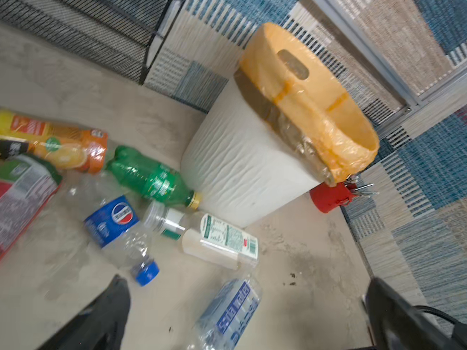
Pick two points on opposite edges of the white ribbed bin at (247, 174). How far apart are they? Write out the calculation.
Actual size ≈ 19.6 cm
Opposite edges: (201, 126), (273, 210)
Size in pixels = √((273 − 201)² + (210 − 126)²) = 111 px
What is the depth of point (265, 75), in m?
0.315
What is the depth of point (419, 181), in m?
0.751
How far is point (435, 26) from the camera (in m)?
0.611
